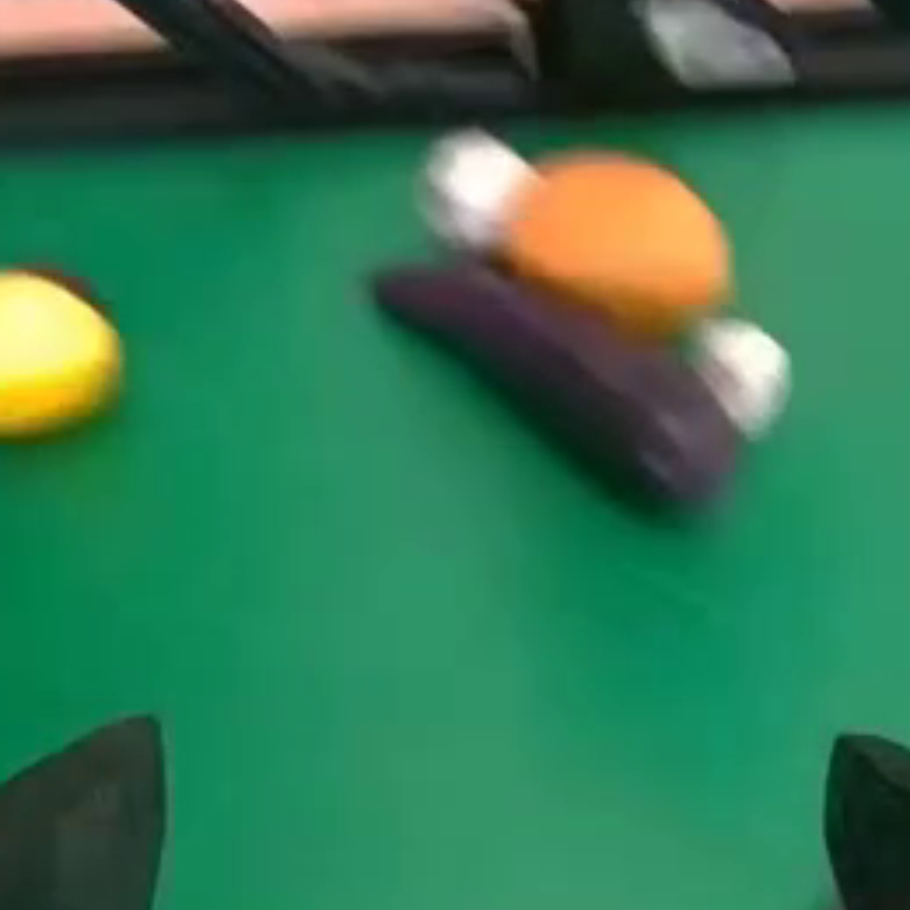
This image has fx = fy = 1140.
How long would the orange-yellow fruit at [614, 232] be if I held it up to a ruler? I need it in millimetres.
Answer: Around 80 millimeters
